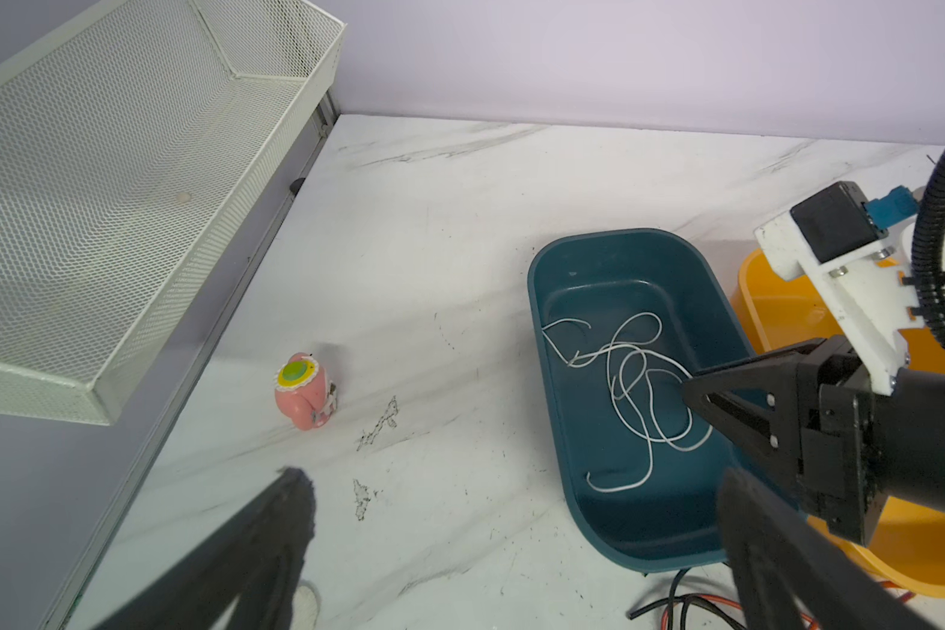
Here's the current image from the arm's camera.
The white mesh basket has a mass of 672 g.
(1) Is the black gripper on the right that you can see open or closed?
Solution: It looks closed.
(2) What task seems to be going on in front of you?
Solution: Handling a white cord in a bin.
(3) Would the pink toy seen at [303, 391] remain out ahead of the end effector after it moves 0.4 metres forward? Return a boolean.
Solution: False
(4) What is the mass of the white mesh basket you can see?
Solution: 672 g
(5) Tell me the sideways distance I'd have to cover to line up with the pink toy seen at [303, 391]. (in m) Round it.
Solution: Left: 0.16 metres.
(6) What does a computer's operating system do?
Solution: It manages the computer's hardware and lets other programs run on it.
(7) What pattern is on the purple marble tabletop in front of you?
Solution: The tabletop is white, with grey veins.
